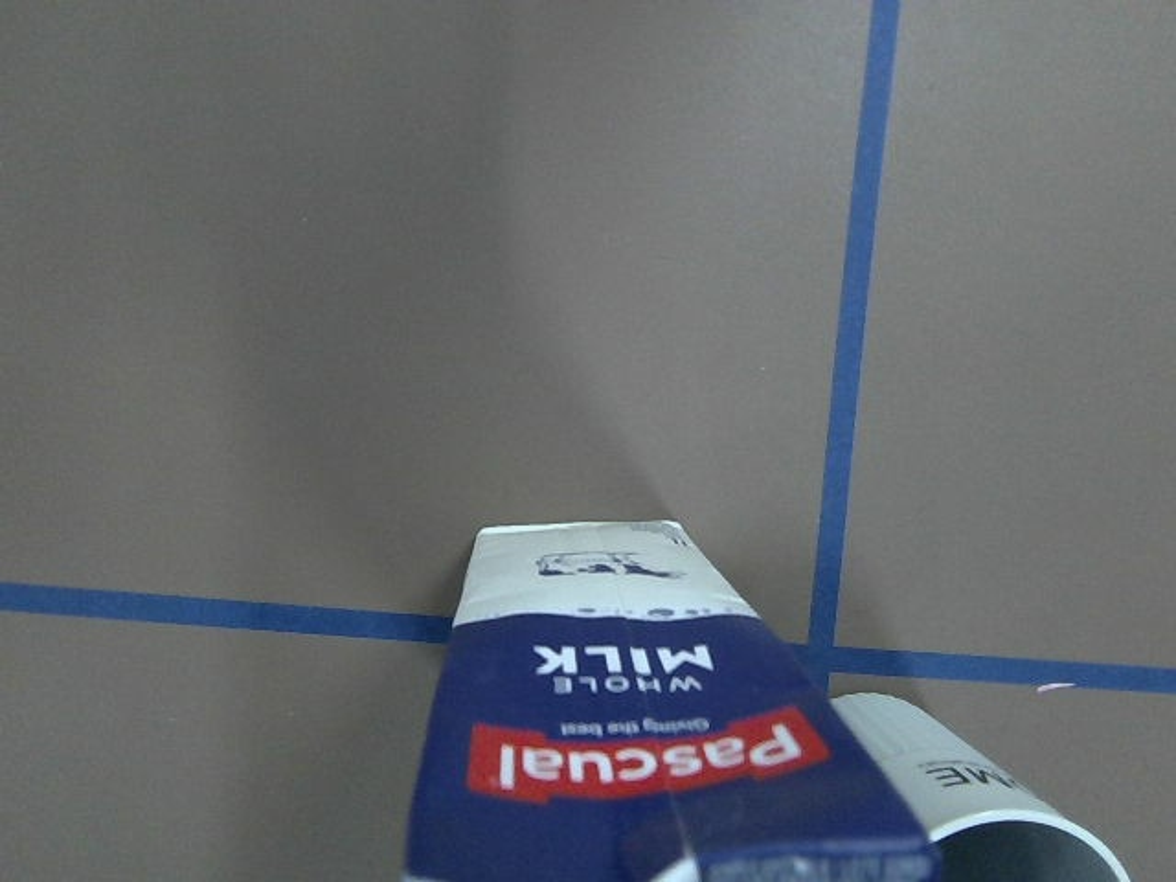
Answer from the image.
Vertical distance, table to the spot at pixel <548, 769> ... 0.153 m.
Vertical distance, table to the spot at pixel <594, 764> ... 0.153 m.
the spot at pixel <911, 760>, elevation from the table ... 0.063 m.
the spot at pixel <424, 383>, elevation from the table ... 0.000 m.
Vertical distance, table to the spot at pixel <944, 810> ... 0.094 m.
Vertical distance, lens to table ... 0.306 m.
